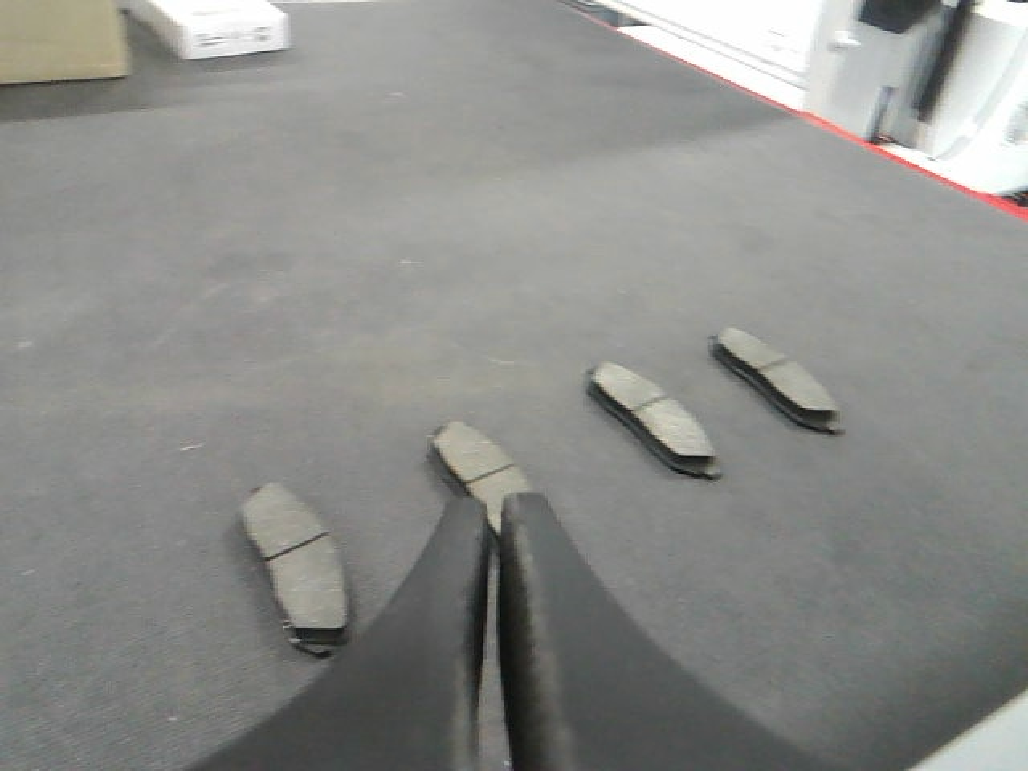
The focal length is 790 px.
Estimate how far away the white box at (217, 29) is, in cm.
110.6
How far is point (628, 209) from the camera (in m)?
0.768
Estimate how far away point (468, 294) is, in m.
0.624
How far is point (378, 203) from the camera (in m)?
0.745
